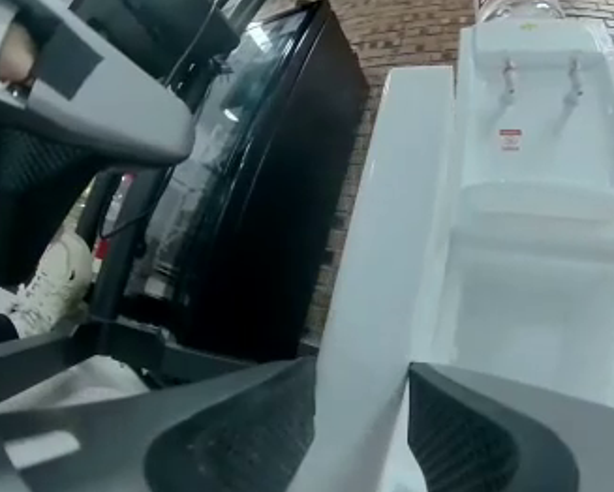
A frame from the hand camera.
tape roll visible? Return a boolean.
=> false
Where in the image do you see a door, and how far from the camera (in inches)?
=> (x=393, y=245), 4.5 in
How far away from the viewer does pixel (x=511, y=89) sit? Answer in a sentence.
=> Pixel (x=511, y=89) lies at roughly 12.8 in from the camera.
